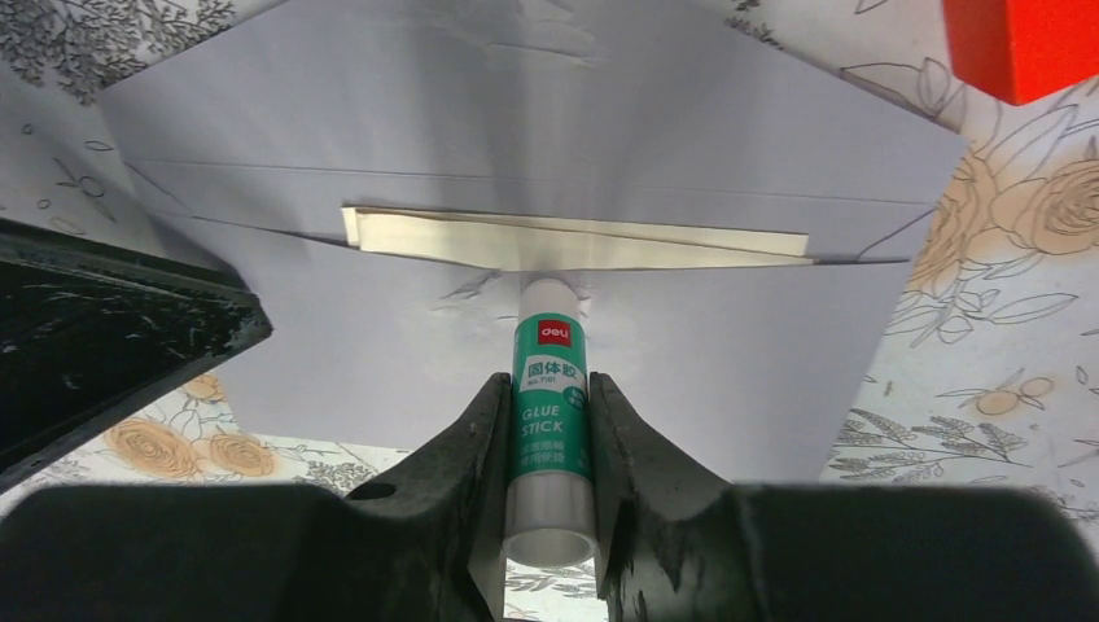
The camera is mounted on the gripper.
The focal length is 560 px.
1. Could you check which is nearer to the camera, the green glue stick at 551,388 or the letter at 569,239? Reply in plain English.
Measured from the camera, the closer of the green glue stick at 551,388 and the letter at 569,239 is the green glue stick.
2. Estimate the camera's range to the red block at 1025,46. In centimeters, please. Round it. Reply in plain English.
The distance between the lens and the red block at 1025,46 is 10 centimeters.
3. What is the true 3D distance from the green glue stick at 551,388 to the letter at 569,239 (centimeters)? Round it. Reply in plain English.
The real-world distance between the green glue stick at 551,388 and the letter at 569,239 is approximately 5 centimeters.
